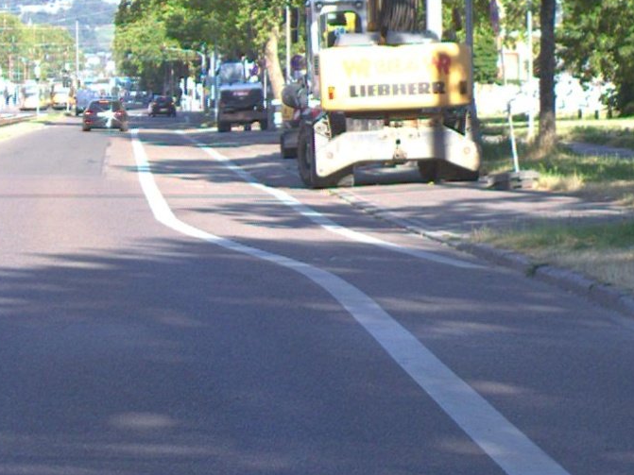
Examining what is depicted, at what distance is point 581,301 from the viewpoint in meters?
23.7

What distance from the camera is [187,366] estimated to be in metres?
17.7

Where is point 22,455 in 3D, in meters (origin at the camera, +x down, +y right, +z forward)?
(0.90, -1.22, 13.37)

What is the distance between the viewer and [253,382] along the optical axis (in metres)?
16.7

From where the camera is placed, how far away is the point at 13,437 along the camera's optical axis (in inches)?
547

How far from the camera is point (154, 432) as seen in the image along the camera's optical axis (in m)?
14.3

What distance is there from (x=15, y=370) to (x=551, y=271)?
36.3 ft

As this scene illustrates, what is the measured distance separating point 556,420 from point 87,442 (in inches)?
99.4

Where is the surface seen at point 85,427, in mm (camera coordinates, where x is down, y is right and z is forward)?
(851, -1048, 14653)

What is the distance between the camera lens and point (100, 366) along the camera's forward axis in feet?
57.7

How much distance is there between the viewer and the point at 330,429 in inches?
578

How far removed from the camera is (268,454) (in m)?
13.6

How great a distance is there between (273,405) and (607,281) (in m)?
9.61

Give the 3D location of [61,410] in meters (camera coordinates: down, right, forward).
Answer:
(0.81, -1.20, 15.25)

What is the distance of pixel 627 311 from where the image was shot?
2255cm
